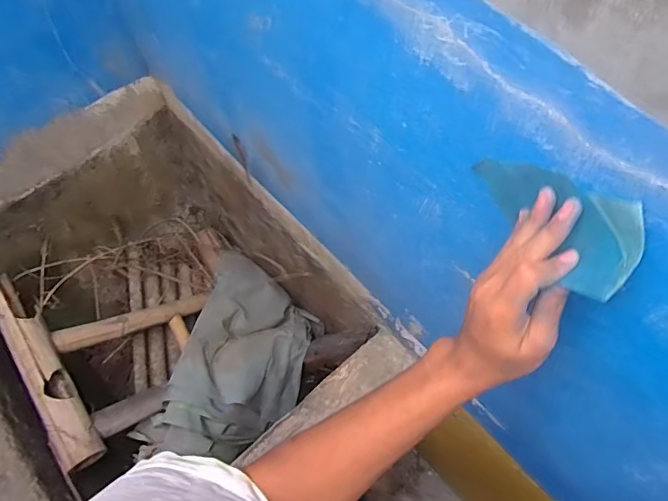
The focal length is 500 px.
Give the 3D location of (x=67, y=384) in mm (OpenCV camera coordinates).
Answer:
(-534, 268, 1005)

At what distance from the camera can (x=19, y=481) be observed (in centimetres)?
82.8

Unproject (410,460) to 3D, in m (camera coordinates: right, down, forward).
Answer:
(0.234, 0.642, 1.515)

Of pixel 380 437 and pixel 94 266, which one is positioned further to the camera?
pixel 94 266

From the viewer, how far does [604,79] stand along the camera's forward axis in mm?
259

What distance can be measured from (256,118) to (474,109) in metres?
0.47

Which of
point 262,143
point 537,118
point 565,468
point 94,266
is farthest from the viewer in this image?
point 94,266

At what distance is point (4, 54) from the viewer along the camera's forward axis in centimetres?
87.1

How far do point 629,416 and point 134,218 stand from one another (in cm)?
123.2

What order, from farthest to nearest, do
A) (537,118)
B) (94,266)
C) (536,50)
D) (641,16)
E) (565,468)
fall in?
1. (94,266)
2. (565,468)
3. (537,118)
4. (536,50)
5. (641,16)

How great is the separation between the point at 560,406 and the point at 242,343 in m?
0.80

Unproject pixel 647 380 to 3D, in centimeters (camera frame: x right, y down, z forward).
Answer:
(25.4, 10.5, 39.8)

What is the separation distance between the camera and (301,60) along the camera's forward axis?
1.705ft

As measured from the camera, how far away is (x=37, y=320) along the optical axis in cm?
104.2

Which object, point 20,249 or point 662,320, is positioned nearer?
point 662,320

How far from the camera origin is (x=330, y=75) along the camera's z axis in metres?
0.49

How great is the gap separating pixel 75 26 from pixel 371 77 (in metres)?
0.74

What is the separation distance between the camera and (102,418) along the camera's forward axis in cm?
102.8

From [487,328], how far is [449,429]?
1200mm

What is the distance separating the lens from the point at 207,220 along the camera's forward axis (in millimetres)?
1611

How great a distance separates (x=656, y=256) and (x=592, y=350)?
14.9 centimetres

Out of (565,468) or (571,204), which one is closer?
(571,204)

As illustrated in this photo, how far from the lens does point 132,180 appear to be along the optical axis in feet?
4.17
